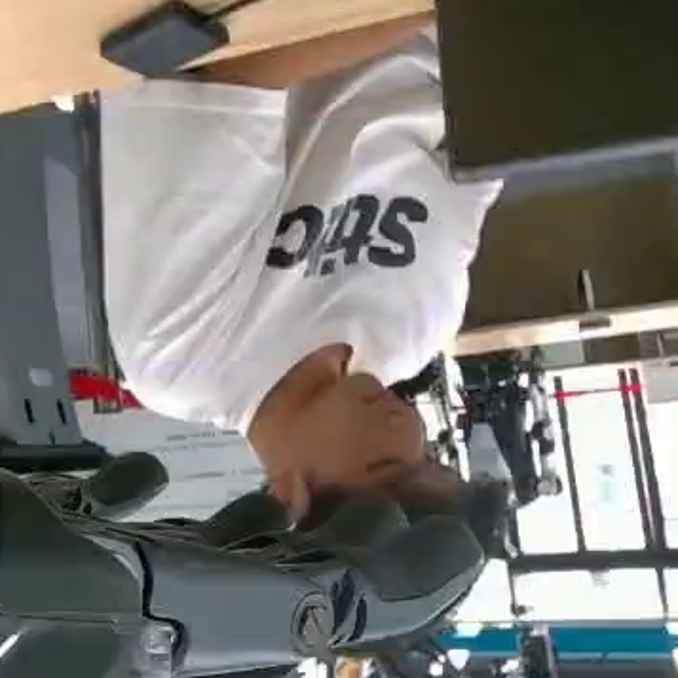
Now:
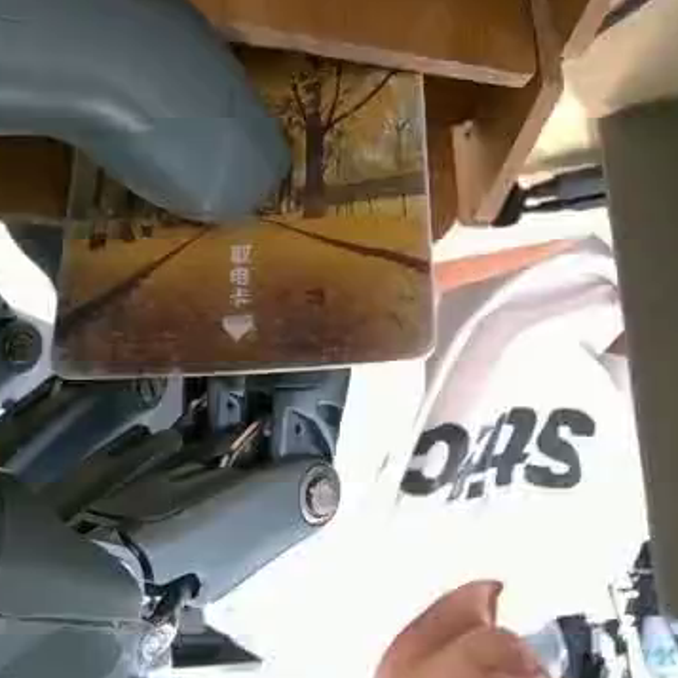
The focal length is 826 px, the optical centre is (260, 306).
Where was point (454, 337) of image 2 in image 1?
[310, 126]
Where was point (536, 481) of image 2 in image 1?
[378, 260]
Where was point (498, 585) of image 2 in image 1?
[347, 349]
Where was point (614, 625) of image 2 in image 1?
[446, 436]
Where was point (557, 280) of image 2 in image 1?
[396, 78]
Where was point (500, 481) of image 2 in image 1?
[348, 260]
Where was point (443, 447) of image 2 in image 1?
[301, 225]
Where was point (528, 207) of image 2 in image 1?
out of view
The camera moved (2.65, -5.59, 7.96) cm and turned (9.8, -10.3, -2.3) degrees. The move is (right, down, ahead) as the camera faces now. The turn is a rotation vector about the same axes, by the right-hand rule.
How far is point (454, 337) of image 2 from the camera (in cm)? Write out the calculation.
Match in image 1: (310, 126)
Lens distortion: small
With the camera's turn undone = (310, 126) rotated by (-9.8, 10.3, 2.3) degrees = (464, 273)
Shift in y = 273 - 337 = -64 px
Pixels from centre = 273 - 306 = -33 px
Depth = (focal length * move down - pixels from centre * move ahead) / shift = (826 * (-5.59) - (-33) * 7.96) / (-64) = (-4617.34 - (-262.68)) / (-64) = -4354.66 / (-64) = 68.0 cm
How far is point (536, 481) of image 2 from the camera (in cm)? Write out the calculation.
Match in image 1: (378, 260)
Lens distortion: small
With the camera's turn undone = (378, 260) rotated by (-9.8, 10.3, 2.3) degrees = (536, 411)
Shift in y = 411 - 481 = -70 px
Pixels from centre = 411 - 306 = 105 px
Depth = (focal length * move down - pixels from centre * move ahead) / shift = (826 * (-5.59) - 105 * 7.96) / (-70) = (-4617.34 - 835.8) / (-70) = -5453.14 / (-70) = 77.9 cm
